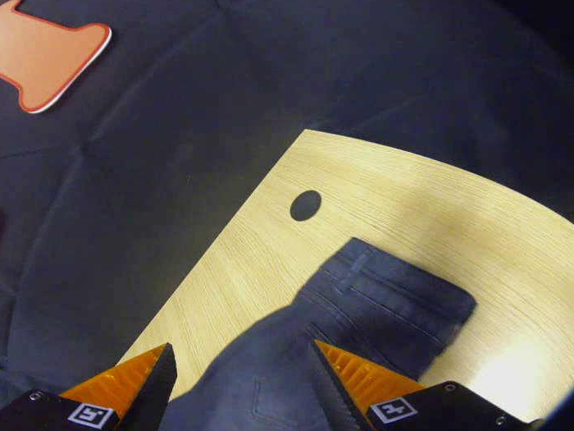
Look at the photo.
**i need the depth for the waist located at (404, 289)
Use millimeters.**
Close to 217 millimeters.

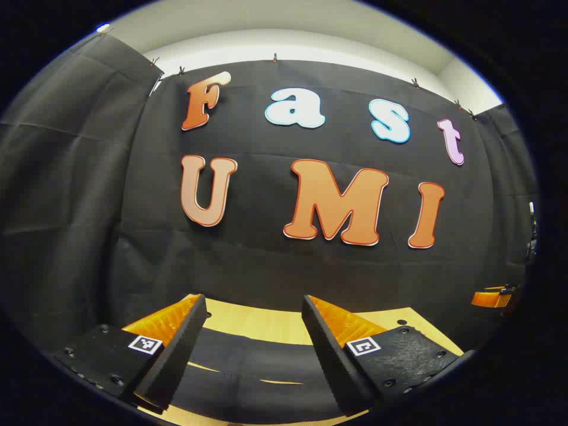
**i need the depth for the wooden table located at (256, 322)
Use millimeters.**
Close to 629 millimeters.

